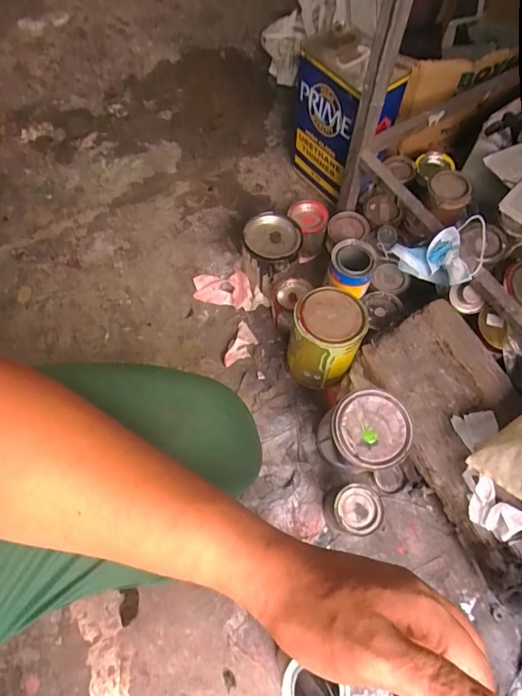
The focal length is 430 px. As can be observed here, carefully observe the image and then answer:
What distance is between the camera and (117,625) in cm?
57.2

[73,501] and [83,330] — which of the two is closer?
[73,501]

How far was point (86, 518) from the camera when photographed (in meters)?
0.243

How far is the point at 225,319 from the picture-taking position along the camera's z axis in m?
0.756

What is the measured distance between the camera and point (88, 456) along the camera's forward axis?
0.249 m

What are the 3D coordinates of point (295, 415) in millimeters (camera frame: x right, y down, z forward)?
(55, 107, 676)

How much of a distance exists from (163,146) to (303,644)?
36.87 inches

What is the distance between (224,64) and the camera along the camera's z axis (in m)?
0.982

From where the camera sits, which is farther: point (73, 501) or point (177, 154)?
point (177, 154)

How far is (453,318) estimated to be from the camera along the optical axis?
1.980ft

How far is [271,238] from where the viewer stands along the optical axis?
688mm

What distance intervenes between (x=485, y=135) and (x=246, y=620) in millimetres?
850

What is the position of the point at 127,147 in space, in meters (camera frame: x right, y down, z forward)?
(-0.288, -0.432, 0.918)

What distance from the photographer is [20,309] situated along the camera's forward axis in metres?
0.773

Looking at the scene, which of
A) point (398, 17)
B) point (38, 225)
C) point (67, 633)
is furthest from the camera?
point (38, 225)

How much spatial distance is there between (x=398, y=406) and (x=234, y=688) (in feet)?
1.374

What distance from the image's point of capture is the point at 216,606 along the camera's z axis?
0.585m

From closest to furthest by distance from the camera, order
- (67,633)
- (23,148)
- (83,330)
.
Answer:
(67,633) → (83,330) → (23,148)

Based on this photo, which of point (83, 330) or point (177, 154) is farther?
point (177, 154)

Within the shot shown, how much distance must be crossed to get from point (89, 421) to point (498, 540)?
51.2 cm

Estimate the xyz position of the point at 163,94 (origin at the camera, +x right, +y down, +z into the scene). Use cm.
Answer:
(-23.1, -60.2, 101.0)

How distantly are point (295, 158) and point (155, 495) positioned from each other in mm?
750

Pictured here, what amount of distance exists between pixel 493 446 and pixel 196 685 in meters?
0.478
